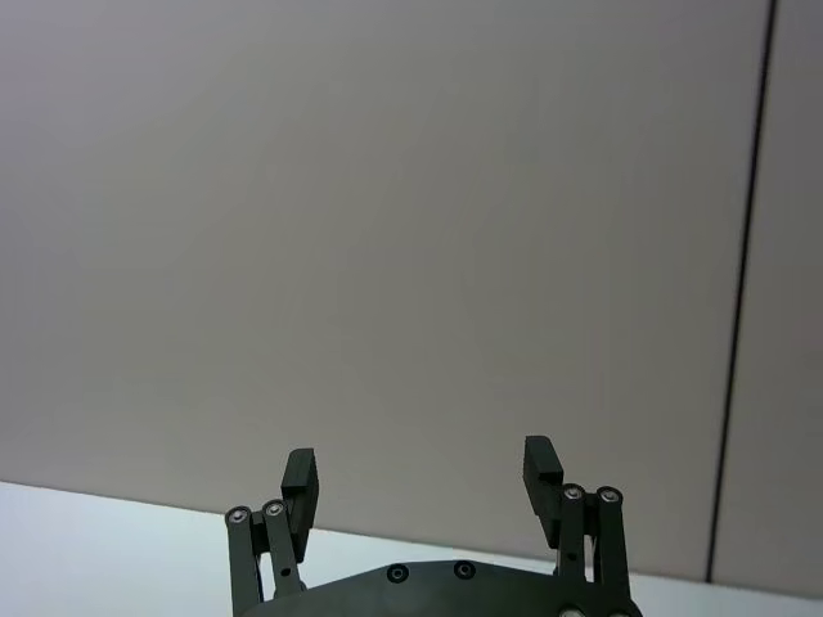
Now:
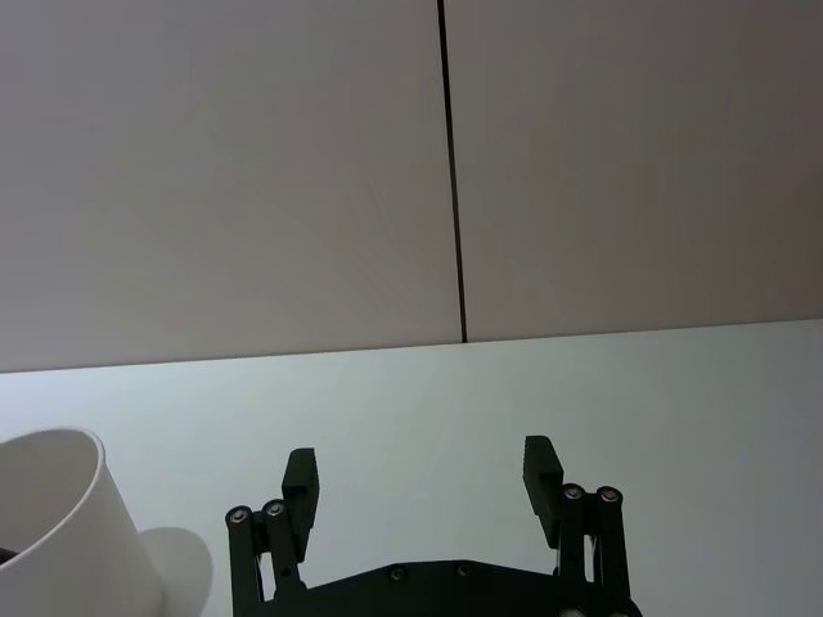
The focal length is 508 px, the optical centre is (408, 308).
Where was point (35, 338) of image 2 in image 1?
[242, 492]
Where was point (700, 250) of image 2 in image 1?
out of view
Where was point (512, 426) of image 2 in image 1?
out of view
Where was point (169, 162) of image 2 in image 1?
[430, 355]
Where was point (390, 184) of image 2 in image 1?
[672, 414]
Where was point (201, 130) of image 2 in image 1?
[472, 331]
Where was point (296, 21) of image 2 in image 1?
[604, 244]
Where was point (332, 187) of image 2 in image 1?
[601, 406]
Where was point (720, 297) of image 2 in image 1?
out of view
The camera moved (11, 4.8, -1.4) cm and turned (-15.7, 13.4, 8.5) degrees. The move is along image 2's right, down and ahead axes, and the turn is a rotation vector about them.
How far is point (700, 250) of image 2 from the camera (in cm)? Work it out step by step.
Match in image 1: out of view, so can't triangulate
Depth ≈ 40.9 cm
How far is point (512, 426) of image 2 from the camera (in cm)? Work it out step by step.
Match in image 1: out of view, so can't triangulate
Depth ≈ 38.1 cm
